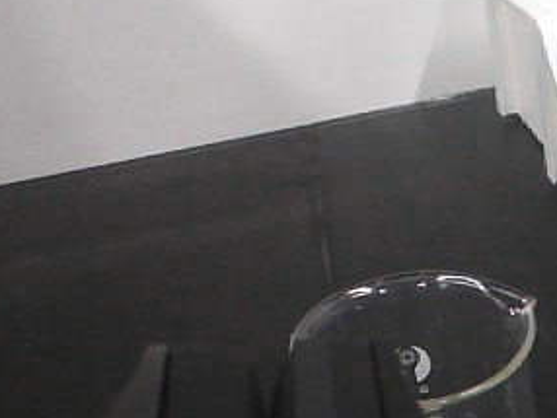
* **farther target (the surface at column 236, row 294, the surface at column 154, row 55):** surface at column 154, row 55
* **real distance the surface at column 154, row 55 to the surface at column 236, row 294 (metres):** 0.305
* **farther object (the surface at column 49, row 257 | the surface at column 380, row 275):** surface at column 49, row 257
* **viewer distance to the surface at column 295, row 249 (metres):** 0.592
* **the surface at column 509, row 166 observed depth (metres):** 0.639
* **sensor-to-surface at column 281, row 121 distance (metres):** 0.810
* **distance between the surface at column 295, row 249 and the surface at column 281, row 121 (metres):** 0.240
* **Distance (the surface at column 49, row 257, the surface at column 509, row 166) (metres):** 0.318
